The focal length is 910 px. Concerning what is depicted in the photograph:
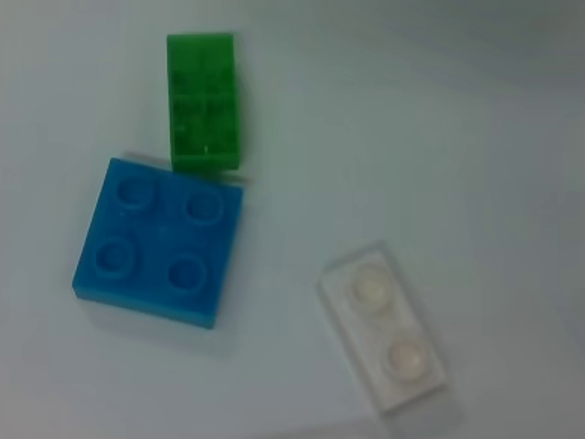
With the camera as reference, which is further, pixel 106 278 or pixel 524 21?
pixel 524 21

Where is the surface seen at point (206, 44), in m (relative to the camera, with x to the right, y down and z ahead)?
(-0.020, -0.041, 0.208)

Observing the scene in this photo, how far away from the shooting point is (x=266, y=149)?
0.696 feet

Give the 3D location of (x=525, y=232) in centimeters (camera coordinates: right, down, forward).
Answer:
(5.3, 0.3, 21.2)

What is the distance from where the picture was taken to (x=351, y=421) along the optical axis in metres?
0.195

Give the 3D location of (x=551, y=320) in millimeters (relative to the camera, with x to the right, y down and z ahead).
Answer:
(57, 22, 206)

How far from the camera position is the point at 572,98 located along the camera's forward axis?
0.737 feet

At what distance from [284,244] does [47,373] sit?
58 mm

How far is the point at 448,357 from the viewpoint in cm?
20.1

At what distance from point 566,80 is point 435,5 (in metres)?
0.037

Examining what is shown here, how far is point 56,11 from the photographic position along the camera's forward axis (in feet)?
0.717

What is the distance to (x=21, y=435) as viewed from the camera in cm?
18.7

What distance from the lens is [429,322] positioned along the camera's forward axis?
0.667 ft

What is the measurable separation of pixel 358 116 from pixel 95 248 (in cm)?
7.1

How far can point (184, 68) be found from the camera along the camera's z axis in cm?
20.6

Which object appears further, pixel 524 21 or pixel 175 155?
pixel 524 21

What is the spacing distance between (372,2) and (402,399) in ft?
0.324

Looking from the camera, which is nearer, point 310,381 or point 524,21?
point 310,381

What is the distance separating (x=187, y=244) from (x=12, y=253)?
3.9 centimetres

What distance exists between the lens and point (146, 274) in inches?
7.49

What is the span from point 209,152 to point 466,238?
0.203 feet
